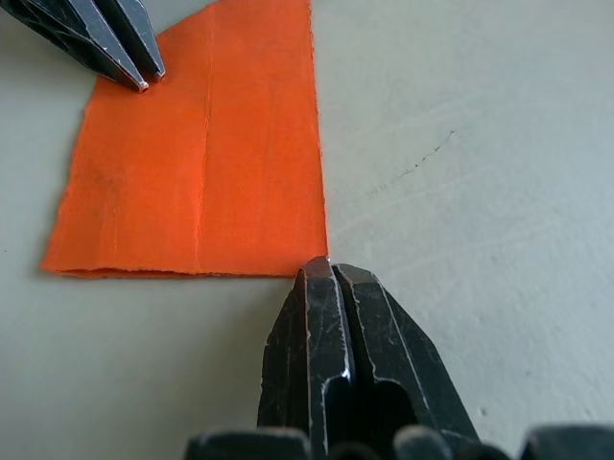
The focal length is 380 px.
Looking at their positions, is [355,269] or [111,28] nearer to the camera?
[355,269]

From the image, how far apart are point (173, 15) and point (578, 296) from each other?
172mm

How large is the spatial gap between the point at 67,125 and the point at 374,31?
11.5 cm

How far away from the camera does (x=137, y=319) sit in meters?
0.10

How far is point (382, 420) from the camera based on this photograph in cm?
5.8

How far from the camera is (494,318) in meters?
0.10

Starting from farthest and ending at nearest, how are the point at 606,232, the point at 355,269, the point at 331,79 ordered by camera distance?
the point at 331,79 > the point at 606,232 > the point at 355,269

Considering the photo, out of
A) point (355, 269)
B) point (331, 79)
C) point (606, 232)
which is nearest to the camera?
point (355, 269)

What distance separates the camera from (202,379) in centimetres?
9.3

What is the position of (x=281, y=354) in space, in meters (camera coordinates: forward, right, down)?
(0.064, -0.004, 0.022)

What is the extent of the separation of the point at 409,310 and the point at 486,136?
6.4cm

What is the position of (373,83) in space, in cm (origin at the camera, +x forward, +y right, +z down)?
(12.8, 2.3, -4.9)

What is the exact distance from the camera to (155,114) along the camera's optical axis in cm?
13.0

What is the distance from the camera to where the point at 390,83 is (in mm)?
128

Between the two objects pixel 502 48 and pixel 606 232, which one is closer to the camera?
pixel 606 232

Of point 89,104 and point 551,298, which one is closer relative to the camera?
point 551,298

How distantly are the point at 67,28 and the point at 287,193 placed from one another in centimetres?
8.9

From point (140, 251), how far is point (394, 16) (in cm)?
12.3

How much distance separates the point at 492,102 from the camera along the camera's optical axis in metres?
0.12

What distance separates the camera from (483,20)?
5.53 inches

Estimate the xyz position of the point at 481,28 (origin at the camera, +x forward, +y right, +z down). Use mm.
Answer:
(139, 65, -75)

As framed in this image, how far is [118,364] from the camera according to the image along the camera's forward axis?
0.312 feet

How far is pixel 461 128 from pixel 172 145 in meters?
0.10
